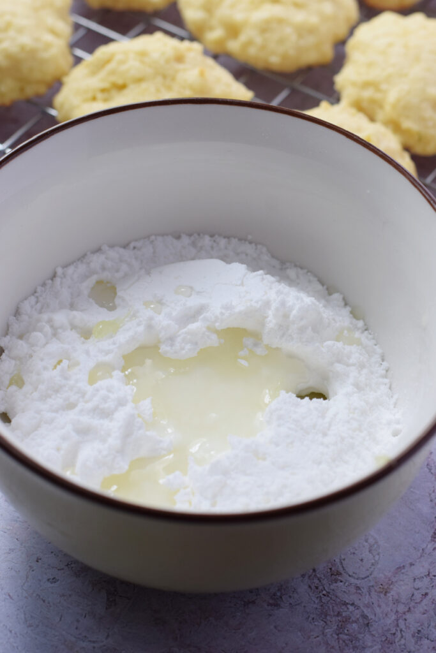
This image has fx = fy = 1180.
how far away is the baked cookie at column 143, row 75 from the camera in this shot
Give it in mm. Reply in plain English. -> The distance between the lens and the baked cookie at column 143, row 75 is 403 millimetres.
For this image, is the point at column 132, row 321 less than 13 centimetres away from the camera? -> no
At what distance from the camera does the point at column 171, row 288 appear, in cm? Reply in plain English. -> The point at column 171, row 288 is at a depth of 33.3 centimetres.
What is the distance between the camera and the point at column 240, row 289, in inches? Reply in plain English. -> From the lens, the point at column 240, row 289 is about 12.9 inches away.
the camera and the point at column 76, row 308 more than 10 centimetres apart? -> yes
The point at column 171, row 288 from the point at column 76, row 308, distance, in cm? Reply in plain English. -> Taking depth into account, the point at column 171, row 288 and the point at column 76, row 308 are 2.7 centimetres apart.
